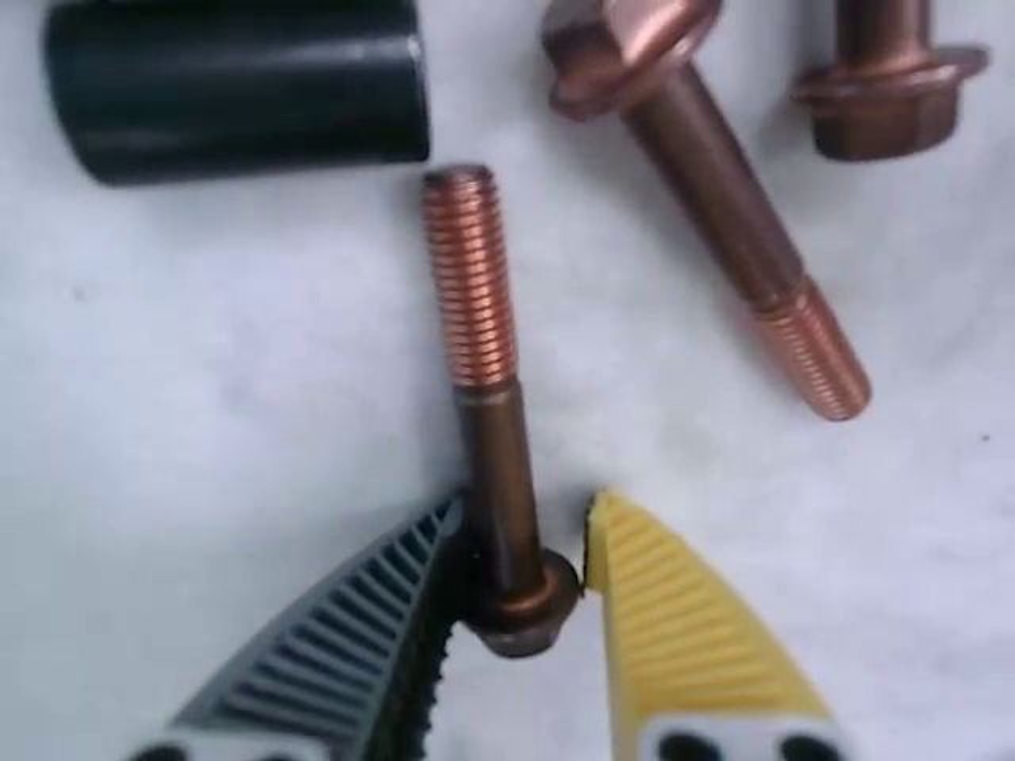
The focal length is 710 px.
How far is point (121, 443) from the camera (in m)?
0.100
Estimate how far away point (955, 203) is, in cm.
10.1
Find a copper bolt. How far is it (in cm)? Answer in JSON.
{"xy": [882, 102], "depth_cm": 7.9}
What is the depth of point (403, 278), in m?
0.095
